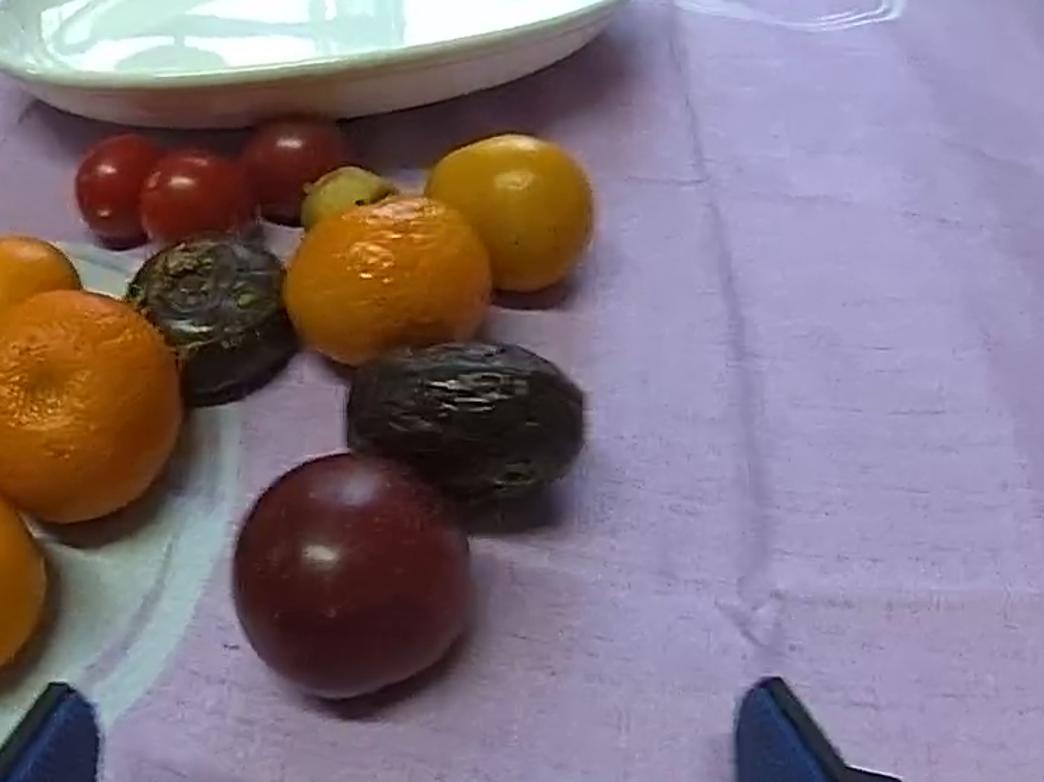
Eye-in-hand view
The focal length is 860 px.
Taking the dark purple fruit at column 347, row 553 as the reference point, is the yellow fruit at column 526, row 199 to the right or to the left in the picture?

Right

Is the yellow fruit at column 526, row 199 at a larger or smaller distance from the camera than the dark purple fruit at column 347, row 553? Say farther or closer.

Farther

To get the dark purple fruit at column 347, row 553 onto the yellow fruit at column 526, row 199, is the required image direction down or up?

Up

